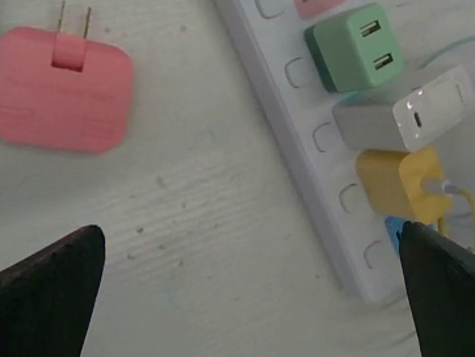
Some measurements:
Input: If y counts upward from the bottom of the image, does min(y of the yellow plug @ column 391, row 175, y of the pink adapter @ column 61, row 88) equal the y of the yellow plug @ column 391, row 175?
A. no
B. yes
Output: B
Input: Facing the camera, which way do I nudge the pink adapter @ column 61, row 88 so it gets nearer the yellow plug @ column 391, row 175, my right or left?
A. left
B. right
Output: A
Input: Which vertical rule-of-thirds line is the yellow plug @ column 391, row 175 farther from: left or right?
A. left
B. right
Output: A
